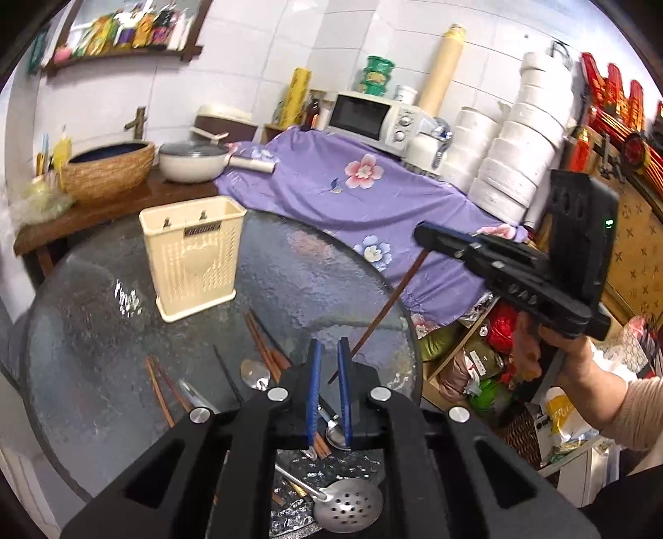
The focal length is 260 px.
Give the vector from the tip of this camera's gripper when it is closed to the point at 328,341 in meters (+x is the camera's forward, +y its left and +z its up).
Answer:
(0.269, 0.003, -0.064)

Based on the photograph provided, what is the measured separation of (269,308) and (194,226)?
19.5 centimetres

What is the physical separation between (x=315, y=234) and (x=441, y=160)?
0.593 meters

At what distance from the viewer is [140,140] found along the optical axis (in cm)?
69.0

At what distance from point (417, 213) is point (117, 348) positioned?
926mm

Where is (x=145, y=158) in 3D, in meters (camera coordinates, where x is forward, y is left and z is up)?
(0.599, 0.612, 0.402)

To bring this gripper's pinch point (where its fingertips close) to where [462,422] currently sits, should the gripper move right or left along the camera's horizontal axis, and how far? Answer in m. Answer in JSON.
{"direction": "right", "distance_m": 0.042}

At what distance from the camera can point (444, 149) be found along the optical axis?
0.802 meters

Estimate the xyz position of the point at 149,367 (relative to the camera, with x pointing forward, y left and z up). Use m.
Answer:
(0.263, 0.244, -0.117)

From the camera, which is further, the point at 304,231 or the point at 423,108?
the point at 423,108

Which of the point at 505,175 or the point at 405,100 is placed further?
the point at 405,100

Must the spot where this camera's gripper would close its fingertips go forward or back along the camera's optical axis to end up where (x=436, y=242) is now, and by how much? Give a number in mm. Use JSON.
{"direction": "forward", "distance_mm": 46}

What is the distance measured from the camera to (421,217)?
0.856 meters

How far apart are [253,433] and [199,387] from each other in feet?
0.893

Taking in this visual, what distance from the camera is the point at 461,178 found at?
859 mm

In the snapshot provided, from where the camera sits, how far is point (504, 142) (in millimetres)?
623

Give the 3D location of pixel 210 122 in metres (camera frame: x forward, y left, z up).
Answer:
(0.840, 0.511, 0.668)

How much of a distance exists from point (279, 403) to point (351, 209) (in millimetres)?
916

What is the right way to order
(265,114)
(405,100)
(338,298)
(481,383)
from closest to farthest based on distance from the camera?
(338,298), (481,383), (405,100), (265,114)

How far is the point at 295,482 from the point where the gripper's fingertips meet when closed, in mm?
205

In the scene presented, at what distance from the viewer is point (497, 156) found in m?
0.659

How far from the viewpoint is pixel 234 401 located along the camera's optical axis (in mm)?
274

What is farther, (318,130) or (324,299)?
(318,130)

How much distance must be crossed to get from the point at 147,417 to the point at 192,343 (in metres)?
0.133

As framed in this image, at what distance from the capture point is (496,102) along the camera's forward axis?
0.842m

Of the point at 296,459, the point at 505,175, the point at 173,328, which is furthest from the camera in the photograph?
the point at 505,175

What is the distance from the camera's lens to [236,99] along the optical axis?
1033 millimetres
